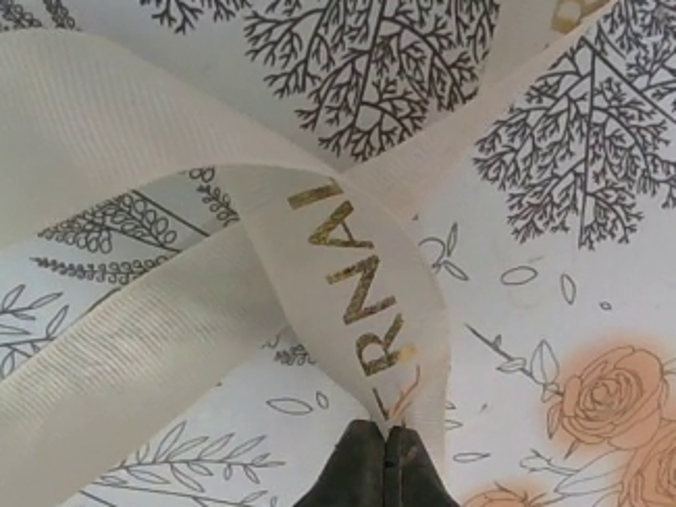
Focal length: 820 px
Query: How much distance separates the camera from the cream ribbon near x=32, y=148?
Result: 12.0 centimeters
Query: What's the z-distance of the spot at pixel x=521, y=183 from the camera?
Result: 14.7 centimeters
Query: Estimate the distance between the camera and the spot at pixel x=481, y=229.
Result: 14.9 centimeters
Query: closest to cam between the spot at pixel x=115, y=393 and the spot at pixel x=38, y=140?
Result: the spot at pixel x=38, y=140
